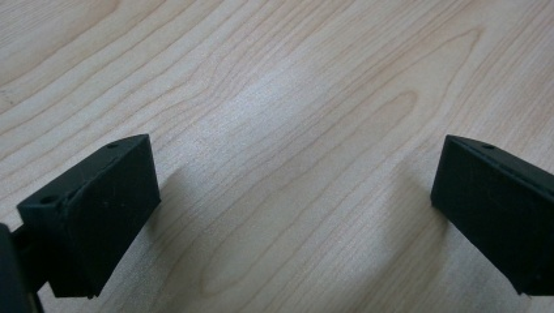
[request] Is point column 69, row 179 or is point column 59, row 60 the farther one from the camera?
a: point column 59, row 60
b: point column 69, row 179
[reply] a
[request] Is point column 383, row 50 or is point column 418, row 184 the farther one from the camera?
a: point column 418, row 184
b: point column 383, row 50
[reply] b
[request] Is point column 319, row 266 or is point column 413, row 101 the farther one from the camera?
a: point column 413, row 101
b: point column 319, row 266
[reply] a
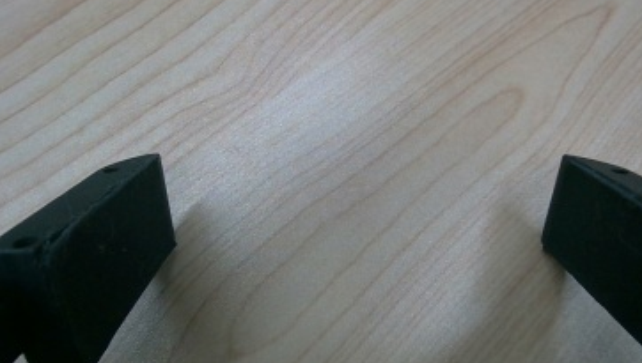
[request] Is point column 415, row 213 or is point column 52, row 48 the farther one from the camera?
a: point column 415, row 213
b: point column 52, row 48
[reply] b
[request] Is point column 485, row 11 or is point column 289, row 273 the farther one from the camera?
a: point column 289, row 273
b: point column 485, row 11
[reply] b
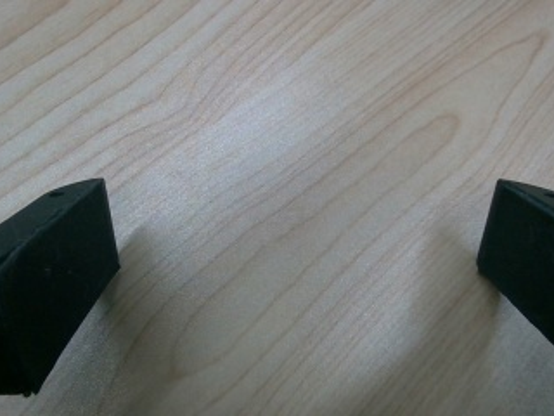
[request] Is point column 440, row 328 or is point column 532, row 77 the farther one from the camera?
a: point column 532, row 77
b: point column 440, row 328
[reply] a
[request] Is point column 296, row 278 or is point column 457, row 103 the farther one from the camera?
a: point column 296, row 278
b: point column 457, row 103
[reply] b
